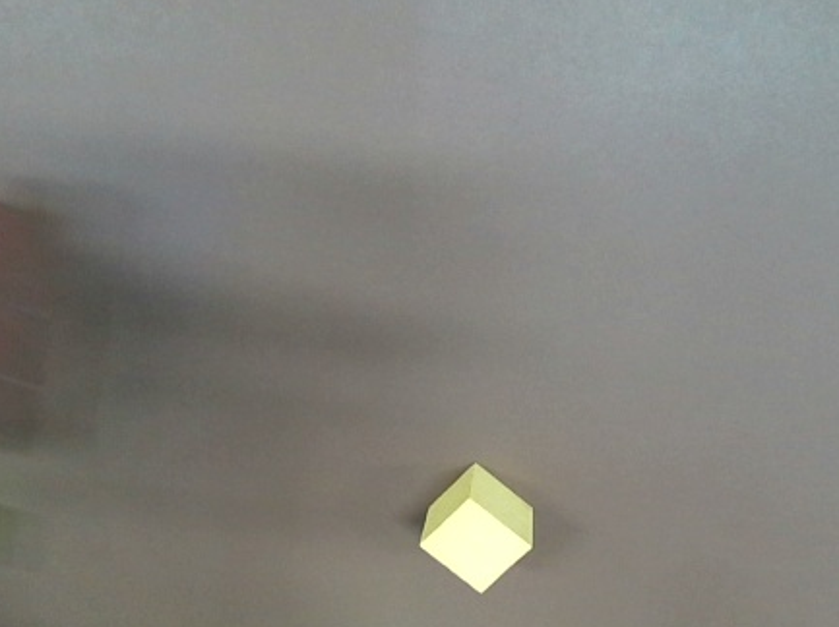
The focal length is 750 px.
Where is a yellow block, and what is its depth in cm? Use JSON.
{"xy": [481, 527], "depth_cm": 56.6}
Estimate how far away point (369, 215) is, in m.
0.542
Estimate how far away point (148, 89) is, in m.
0.522
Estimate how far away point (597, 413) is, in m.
0.586
